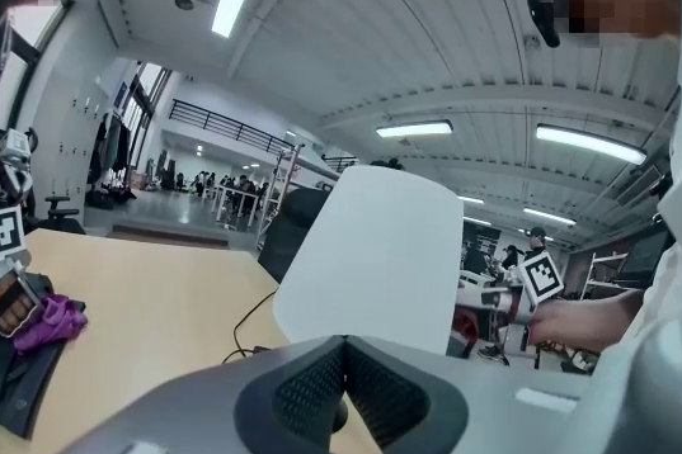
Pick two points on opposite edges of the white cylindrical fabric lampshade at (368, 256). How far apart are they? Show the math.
Real size ≈ 15.9 cm
Opposite edges: (299, 251), (459, 264)
Size in the image = √((459 - 299)² + (264 - 251)²) = 161 px
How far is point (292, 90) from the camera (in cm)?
269.0
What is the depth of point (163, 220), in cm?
249.3
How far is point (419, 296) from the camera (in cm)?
15.6
